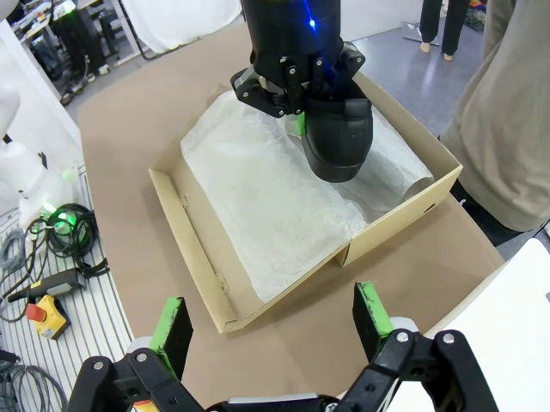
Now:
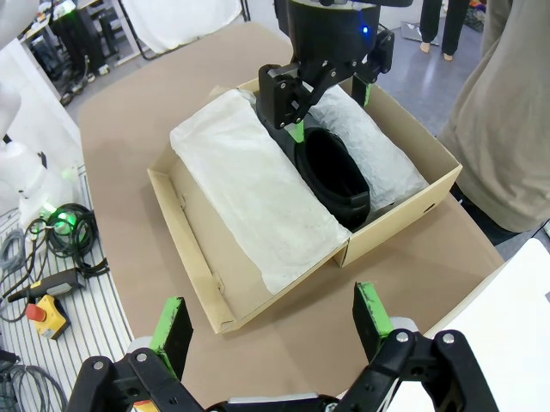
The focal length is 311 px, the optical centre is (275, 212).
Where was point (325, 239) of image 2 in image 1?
[326, 240]
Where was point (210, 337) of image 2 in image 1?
[213, 337]
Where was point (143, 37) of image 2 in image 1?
[143, 37]
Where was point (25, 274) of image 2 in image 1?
[25, 274]
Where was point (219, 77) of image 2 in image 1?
[219, 77]
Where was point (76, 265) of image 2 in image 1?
[76, 265]
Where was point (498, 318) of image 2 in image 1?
[498, 318]
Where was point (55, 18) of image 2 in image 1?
[55, 18]
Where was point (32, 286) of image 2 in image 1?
[32, 286]
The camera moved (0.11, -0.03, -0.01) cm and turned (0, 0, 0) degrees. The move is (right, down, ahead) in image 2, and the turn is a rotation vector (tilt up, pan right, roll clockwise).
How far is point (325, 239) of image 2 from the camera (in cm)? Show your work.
Match in image 1: (326, 240)
Lens distortion: small
With the camera's turn undone = (326, 240) rotated by (0, 0, 0) degrees = (326, 240)
Shift in x = 326 - 325 = 1 px, too small to triangulate
Depth by eye ≈ 37.7 cm
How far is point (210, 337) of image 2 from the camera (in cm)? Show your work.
Match in image 1: (213, 337)
Lens distortion: too large to triangulate
Depth by eye ≈ 43.5 cm
